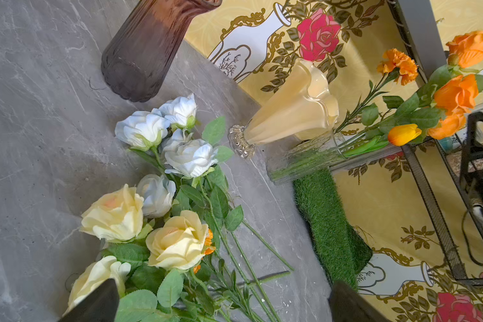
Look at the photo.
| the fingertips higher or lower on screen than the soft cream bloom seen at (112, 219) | Lower |
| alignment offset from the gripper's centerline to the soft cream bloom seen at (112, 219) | Left: 115 millimeters, down: 61 millimeters |
